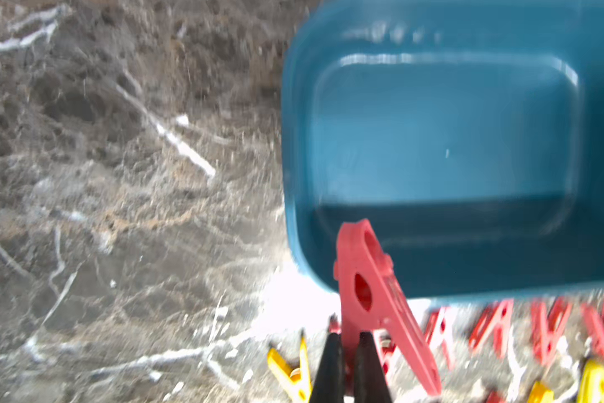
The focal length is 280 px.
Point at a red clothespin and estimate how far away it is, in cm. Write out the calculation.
Position in the image: (497, 315)
Endpoints: (476, 324), (509, 329)
Size in pixels = sqrt((509 - 476)^2 + (329 - 324)^2) = 33 px
Physical size ≈ 2.7 cm
Depth = focal length * physical size / size in pixels = 280 * 2.7 / 33 = 22.9 cm
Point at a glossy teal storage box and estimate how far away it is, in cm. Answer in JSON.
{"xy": [488, 116], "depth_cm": 22.1}
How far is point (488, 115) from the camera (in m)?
0.221
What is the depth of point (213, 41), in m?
0.196
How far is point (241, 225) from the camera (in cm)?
21.4
